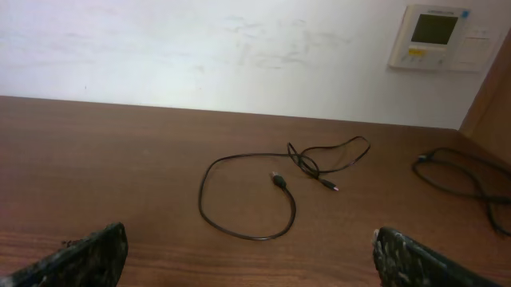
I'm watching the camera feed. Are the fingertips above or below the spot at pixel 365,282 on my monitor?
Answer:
The fingertips appear above the spot at pixel 365,282 in the image.
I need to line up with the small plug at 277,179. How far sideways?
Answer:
I'd say 1.4 inches right.
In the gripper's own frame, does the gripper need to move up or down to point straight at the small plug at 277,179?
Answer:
You'd move down.
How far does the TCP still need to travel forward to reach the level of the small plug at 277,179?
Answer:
Roughly 10.5 inches.
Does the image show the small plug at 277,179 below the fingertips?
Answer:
No.
